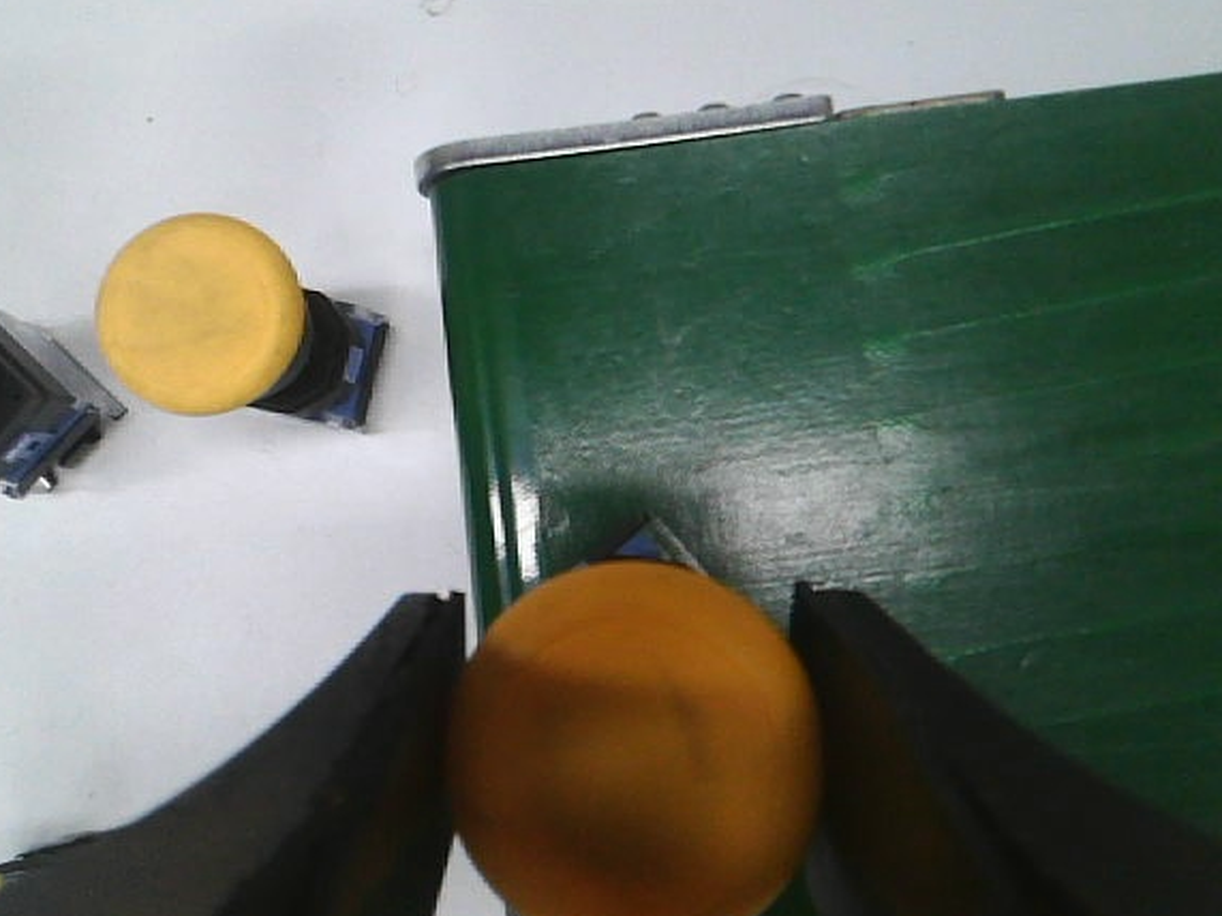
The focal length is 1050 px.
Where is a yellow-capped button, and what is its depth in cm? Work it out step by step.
Pixel: (202, 296)
Edges: (97, 314), (304, 314)
Apparent span = 304 - 97 = 207 px
Physical span ≈ 3.8 cm
Distance = focal length × physical span / apparent span = 1050 × 3.8 / 207 = 19.3 cm
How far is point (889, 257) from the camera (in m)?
0.196
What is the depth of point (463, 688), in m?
0.109
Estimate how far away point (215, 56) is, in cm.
28.0
